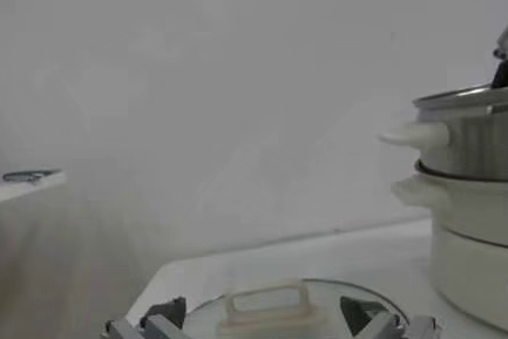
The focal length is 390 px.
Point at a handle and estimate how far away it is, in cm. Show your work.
Location: (424, 137)
Edge pixels: (380, 139), (449, 136)
Size in pixels = sqrt((449 - 380)**2 + (139 - 136)**2) = 69 px
Physical size ~ 6.7 cm
Depth = focal length * physical size / size in pixels = 390 * 6.7 / 69 = 37.9 cm
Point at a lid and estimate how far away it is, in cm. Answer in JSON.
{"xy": [291, 311], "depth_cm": 40.8}
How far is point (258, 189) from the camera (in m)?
0.726
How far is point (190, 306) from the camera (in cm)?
54.4
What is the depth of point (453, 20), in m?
0.622
